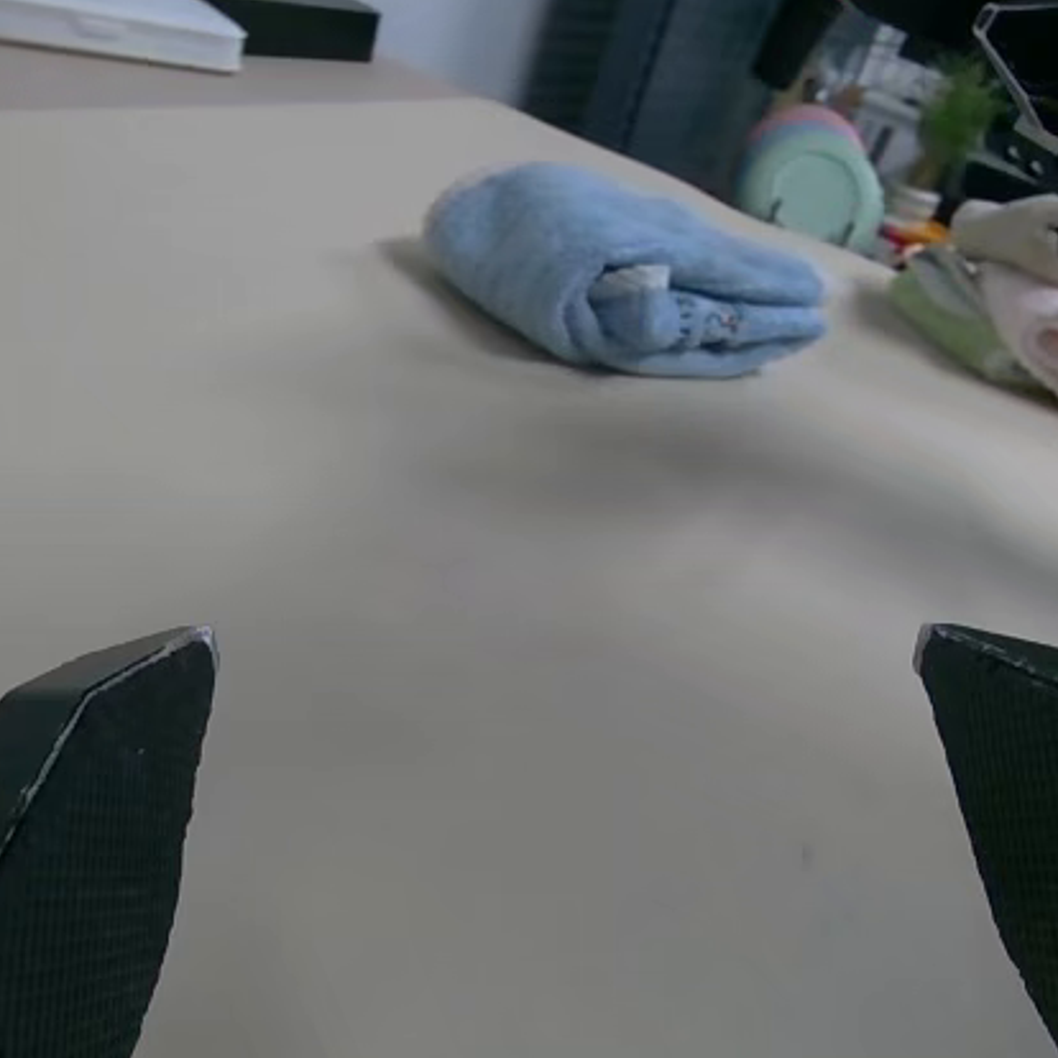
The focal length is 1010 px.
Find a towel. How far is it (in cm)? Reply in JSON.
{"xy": [614, 277], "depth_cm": 39.2}
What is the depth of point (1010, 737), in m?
0.08
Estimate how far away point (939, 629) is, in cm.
9.8
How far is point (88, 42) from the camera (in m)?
0.59
